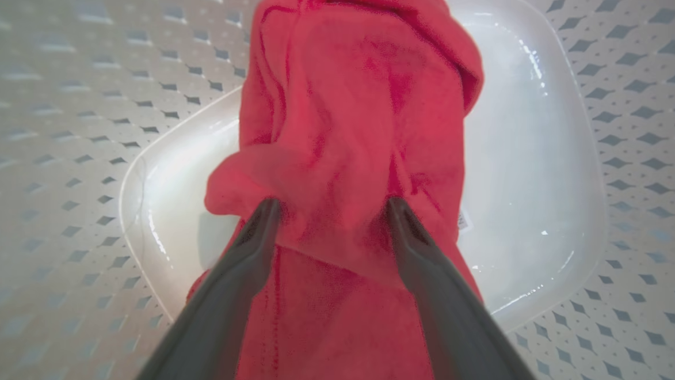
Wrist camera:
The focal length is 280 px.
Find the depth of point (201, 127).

About 13.7cm from the camera.

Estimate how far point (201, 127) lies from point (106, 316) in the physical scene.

That's roughly 9.6cm.

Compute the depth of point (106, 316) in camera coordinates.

Its depth is about 12.5cm.

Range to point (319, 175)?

About 9.8cm.

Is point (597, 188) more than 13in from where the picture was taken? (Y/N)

N

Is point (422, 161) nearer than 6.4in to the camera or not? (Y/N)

Y

